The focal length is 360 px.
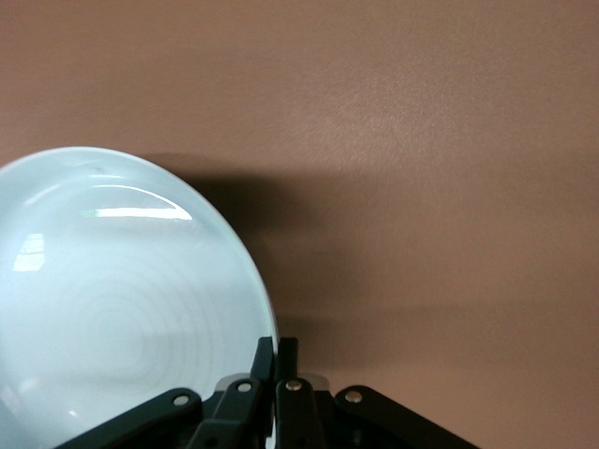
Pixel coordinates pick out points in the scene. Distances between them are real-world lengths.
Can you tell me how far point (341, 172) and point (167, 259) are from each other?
96 mm

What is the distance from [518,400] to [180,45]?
255mm

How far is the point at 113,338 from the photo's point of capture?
0.187 m

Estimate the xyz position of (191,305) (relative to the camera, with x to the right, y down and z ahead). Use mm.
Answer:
(-55, 40, 180)

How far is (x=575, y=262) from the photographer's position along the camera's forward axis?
184 mm

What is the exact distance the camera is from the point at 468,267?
0.185 m

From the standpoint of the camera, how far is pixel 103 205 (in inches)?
6.92

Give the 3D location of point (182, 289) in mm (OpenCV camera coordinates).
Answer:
(-60, 32, 180)

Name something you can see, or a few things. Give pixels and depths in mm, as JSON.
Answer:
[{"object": "plate", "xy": [123, 299], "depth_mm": 184}]

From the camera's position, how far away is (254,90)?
174 millimetres

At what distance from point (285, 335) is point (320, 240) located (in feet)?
0.179

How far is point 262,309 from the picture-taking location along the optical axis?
173 millimetres

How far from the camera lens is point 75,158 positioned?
16.5 centimetres

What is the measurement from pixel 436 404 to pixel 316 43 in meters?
0.199

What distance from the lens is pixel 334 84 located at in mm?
173

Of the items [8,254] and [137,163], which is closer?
[137,163]
